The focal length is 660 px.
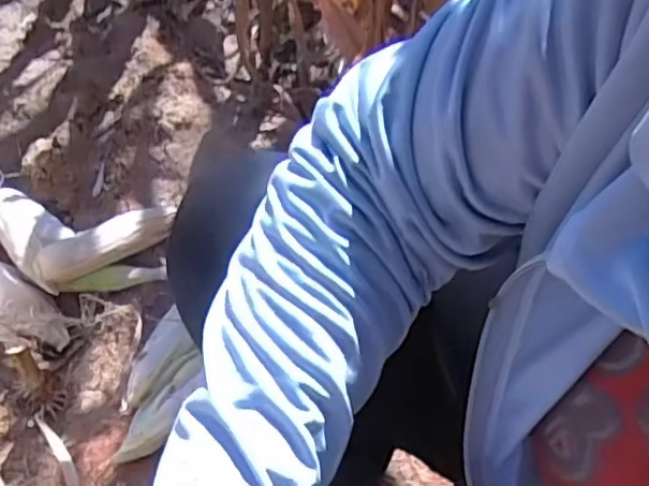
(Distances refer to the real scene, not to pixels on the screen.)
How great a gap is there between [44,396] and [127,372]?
112 mm

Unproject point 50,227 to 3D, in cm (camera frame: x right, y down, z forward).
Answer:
(-35.6, -2.0, 82.6)

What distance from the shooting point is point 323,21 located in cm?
98.6

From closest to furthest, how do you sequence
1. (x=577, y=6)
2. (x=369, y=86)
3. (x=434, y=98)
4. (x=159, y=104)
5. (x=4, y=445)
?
1. (x=577, y=6)
2. (x=434, y=98)
3. (x=369, y=86)
4. (x=4, y=445)
5. (x=159, y=104)

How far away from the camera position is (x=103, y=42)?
110.6 centimetres

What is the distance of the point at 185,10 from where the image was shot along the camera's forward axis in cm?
123.6

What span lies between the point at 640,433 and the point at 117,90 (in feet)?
3.057

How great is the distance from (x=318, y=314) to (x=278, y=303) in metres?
0.018

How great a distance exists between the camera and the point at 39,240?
0.806 m

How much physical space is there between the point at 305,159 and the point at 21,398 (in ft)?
2.092

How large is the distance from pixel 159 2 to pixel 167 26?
0.082m

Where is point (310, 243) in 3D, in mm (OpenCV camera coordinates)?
(-7, 0, 292)

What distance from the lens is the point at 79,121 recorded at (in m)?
0.968

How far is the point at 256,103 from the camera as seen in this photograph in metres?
1.065

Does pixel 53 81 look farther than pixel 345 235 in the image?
Yes

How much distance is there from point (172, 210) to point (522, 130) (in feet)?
2.246

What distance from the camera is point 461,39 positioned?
266 millimetres

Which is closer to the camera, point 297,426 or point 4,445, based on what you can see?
point 297,426

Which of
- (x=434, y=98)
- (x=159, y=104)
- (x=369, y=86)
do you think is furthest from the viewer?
(x=159, y=104)

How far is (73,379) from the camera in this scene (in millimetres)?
794

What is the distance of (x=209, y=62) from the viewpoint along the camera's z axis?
1.151 m

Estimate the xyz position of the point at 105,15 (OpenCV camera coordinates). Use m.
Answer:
(-0.392, -0.406, 1.163)
